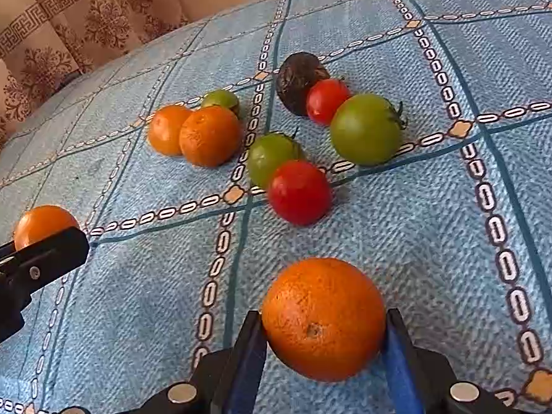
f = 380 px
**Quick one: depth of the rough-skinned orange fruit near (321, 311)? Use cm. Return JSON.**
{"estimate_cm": 10.5}

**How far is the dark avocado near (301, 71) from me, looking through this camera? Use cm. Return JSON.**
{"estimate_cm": 21.3}

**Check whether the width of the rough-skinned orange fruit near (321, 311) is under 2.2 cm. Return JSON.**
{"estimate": false}

